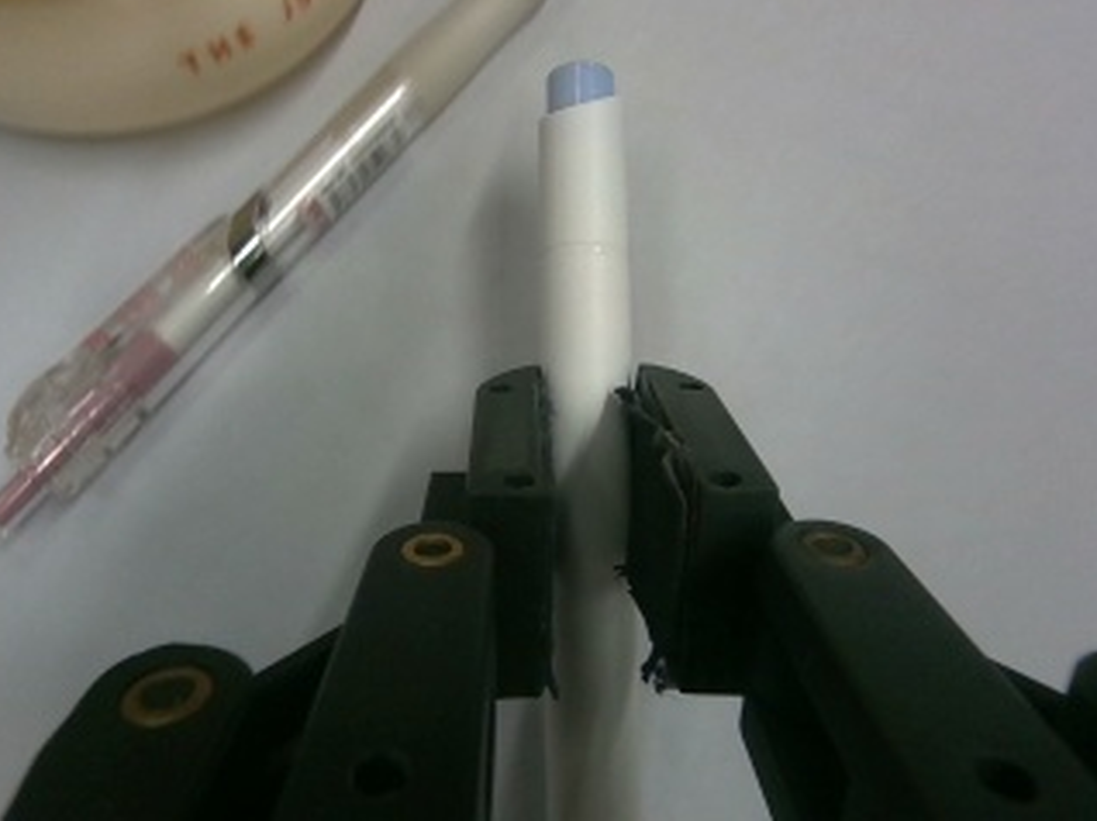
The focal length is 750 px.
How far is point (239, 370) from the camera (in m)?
0.124
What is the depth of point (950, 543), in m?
0.122
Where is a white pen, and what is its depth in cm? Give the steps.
Position in the image: (87, 401)
Edges: (219, 222), (277, 281)
Size in pixels = √((277 − 219)² + (281 − 222)²) = 83 px
Actual size ≈ 1.3 cm
Depth = focal length × actual size / size in pixels = 750 × 1.3 / 83 = 11.7 cm
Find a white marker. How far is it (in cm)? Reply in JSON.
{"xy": [584, 229], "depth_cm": 9.8}
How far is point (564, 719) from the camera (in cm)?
9.7
